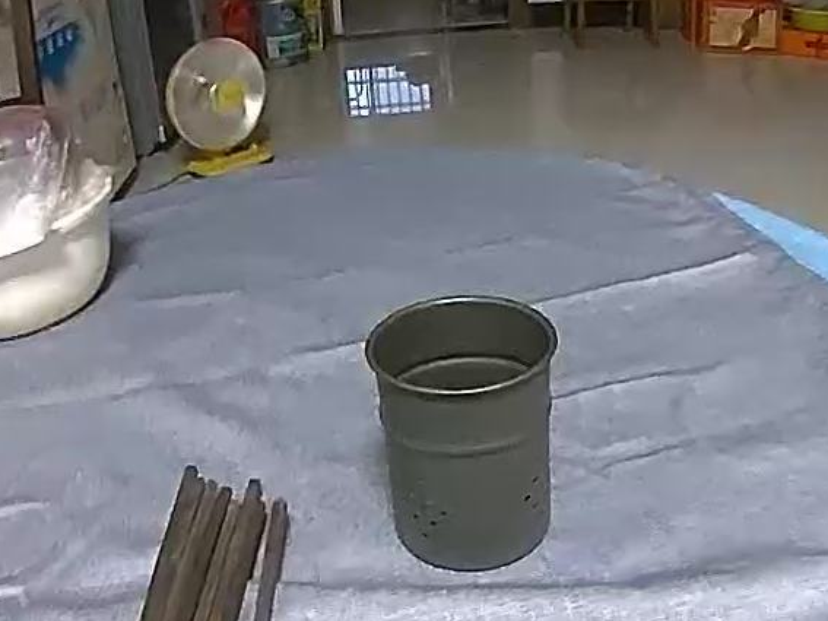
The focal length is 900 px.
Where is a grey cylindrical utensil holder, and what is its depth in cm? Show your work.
Position in the image: (465, 364)
Edge pixels: (461, 298), (461, 570)
Size in pixels = 570 - 298 = 272 px
Real size ≈ 12.7 cm
Depth = focal length * real size / size in pixels = 900 * 12.7 / 272 = 42.0 cm
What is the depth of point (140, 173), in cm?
283.4
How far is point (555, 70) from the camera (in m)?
3.744
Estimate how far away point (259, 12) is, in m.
4.006
